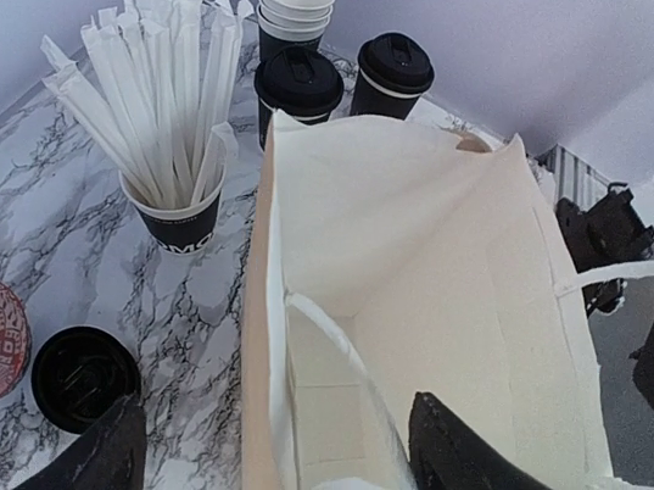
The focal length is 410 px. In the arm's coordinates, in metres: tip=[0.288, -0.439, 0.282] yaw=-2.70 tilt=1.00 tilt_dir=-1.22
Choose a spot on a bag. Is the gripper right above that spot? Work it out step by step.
Bag: pixel (413, 271)
Spot straight below the gripper: (238, 434)
Gap right in the image ≈ 0.105 m
Gap up in the image ≈ 0.095 m
Image right, in the arm's axes = (cos(yaw), sin(yaw)) = (cos(-2.70), sin(-2.70)) = (-0.904, -0.427)
Image up, in the arm's axes = (-sin(yaw), cos(yaw)) = (0.427, -0.904)
Move = gap right · image right + gap up · image up = 0.105 · (-0.904, -0.427) + 0.095 · (0.427, -0.904) = (-0.054, -0.131) m
New position = tip + move = (0.288, -0.439) + (-0.054, -0.131) = (0.234, -0.570) m
Distance to move = √((-0.054)² + (-0.131)²) = 0.142 m
Lined up (within 0.02 m)? 0.142 ≥ 0.02, so no
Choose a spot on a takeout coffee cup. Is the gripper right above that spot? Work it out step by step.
Takeout coffee cup: pixel (298, 82)
Spot straight below the gripper: (238, 434)
Gap right in the image ≈ 0.042 m
Gap up in the image ≈ 0.295 m
Image right, in the arm's axes = (cos(yaw), sin(yaw)) = (cos(-2.70), sin(-2.70)) = (-0.904, -0.427)
Image up, in the arm's axes = (-sin(yaw), cos(yaw)) = (0.427, -0.904)
Move = gap right · image right + gap up · image up = 0.042 · (-0.904, -0.427) + 0.295 · (0.427, -0.904) = (0.088, -0.285) m
New position = tip + move = (0.288, -0.439) + (0.088, -0.285) = (0.376, -0.724) m
Distance to move = √(0.088² + (-0.285)²) = 0.298 m
Lined up (within 0.02 m)? 0.298 ≥ 0.02, so no
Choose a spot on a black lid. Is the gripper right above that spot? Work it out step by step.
Black lid: pixel (83, 368)
Spot straight below the gripper: (238, 434)
Gap right in the image ≈ -0.135 m
Gap up in the image ≈ 0.044 m
Image right, in the arm's axes = (cos(yaw), sin(yaw)) = (cos(-2.70), sin(-2.70)) = (-0.904, -0.427)
Image up, in the arm's axes = (-sin(yaw), cos(yaw)) = (0.427, -0.904)
Move = gap right · image right + gap up · image up = -0.135 · (-0.904, -0.427) + 0.044 · (0.427, -0.904) = (0.141, 0.018) m
New position = tip + move = (0.288, -0.439) + (0.141, 0.018) = (0.429, -0.421) m
Distance to move = √(0.141² + 0.018²) = 0.142 m
Lined up (within 0.02 m)? 0.142 ≥ 0.02, so no
